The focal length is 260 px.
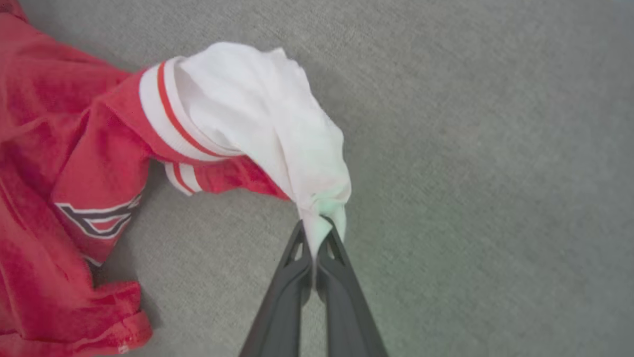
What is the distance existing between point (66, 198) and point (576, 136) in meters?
0.289

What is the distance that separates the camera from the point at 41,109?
0.130m

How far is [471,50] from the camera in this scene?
0.528 feet

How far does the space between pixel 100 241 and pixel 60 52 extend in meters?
0.116

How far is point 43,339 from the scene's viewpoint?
0.472ft

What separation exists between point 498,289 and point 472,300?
0.62 inches

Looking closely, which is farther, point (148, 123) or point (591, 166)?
point (591, 166)

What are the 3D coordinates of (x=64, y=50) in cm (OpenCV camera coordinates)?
(-15.2, -7.7, 14.5)

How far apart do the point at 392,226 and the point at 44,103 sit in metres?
0.204

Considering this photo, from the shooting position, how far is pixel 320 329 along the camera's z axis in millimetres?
156

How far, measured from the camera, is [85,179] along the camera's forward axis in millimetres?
125

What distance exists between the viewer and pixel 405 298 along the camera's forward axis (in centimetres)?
15.1

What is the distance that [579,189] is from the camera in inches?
5.92

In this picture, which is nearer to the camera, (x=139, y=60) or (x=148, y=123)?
(x=148, y=123)

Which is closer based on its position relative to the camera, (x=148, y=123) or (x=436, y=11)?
(x=148, y=123)

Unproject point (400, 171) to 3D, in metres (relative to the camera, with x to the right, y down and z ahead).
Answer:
(0.048, -0.004, 0.154)

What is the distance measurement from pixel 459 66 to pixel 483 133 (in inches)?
1.72

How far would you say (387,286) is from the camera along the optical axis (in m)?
0.151

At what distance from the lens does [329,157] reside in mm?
99

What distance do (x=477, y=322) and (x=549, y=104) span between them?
135 millimetres

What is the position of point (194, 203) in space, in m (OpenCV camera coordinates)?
(-0.078, 0.016, 0.163)
